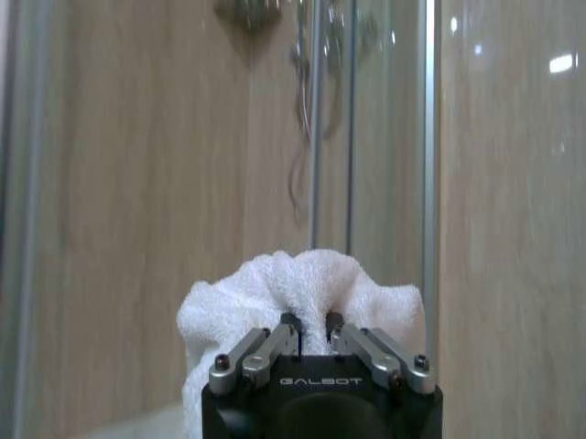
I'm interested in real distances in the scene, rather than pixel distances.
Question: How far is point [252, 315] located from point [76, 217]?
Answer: 37.6 inches

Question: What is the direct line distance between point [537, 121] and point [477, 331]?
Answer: 15.8 inches

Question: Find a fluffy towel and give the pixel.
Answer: [302, 289]

